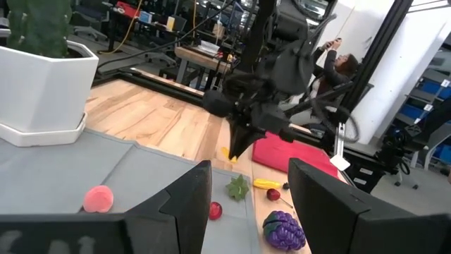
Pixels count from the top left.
Would you be wrong to say the white pot @ column 46, row 83 is in neither the centre nor the left of the picture?
Answer:
yes
When adding a border on one side to centre the white pot @ column 46, row 83, which side is left without a border, left or right?
Answer:
right
